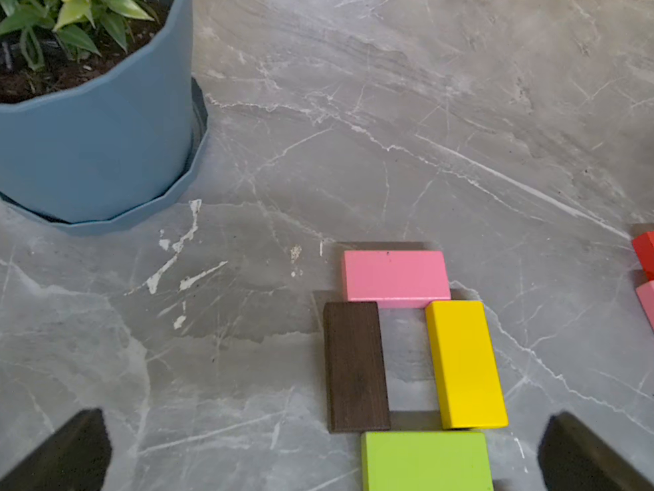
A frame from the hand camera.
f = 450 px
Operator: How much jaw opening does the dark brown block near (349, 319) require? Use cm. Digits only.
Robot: 3
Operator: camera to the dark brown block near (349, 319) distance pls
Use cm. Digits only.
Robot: 24
